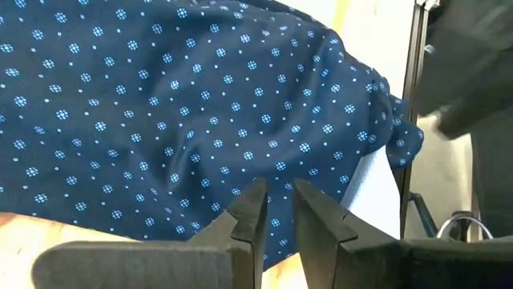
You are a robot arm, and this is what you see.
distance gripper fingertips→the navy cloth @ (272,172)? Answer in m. Something like 0.034 metres.
